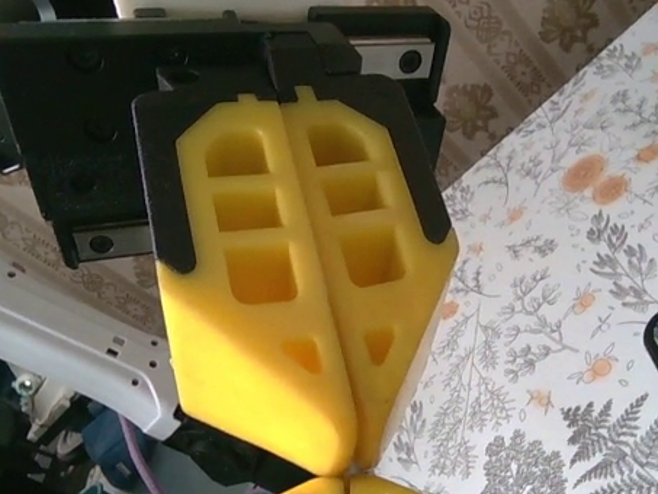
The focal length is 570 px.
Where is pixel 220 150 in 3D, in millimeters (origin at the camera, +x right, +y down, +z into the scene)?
(-19, -17, 100)

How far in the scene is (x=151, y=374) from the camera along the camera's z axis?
40.8 centimetres

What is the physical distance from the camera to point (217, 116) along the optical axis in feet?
0.333

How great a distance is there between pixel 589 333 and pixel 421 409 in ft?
0.478

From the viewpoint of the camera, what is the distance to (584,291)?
40.0 cm

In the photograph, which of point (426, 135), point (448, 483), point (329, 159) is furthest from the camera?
point (448, 483)

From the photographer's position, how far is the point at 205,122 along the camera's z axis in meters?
0.100

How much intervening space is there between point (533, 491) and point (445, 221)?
298mm

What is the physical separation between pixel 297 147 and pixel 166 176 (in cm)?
2.3

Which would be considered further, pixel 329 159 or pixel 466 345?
pixel 466 345

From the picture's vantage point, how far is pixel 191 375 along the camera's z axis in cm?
9.2

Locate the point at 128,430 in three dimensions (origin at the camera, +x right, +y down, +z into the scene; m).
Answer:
(-0.150, 0.138, 0.418)

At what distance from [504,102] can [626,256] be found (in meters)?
0.334

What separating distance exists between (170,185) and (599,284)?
14.70 inches

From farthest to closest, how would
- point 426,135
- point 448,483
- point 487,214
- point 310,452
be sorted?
point 487,214
point 448,483
point 426,135
point 310,452

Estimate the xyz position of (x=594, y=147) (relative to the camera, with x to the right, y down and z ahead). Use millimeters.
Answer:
(230, -86, 490)

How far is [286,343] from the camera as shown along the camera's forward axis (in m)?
0.082

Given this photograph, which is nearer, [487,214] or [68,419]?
[487,214]

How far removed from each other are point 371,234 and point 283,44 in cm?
4.6

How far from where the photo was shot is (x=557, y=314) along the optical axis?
1.333ft

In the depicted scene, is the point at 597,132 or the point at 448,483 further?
the point at 597,132

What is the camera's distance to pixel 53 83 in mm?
114

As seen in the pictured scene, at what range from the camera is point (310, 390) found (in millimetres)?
79
